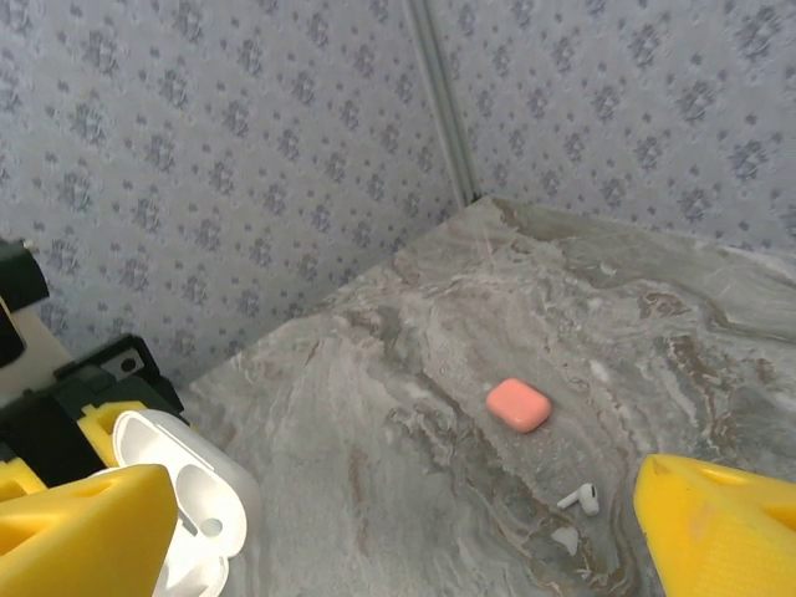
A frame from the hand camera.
(1) For the white earbud near (585, 494) to be deleted by the crop, which half of the frame should be trimmed off, left or right?
Solution: Right.
(2) Should the camera swing right or left to carry the white earbud near (585, 494) away from the centre of the view?
Solution: Left.
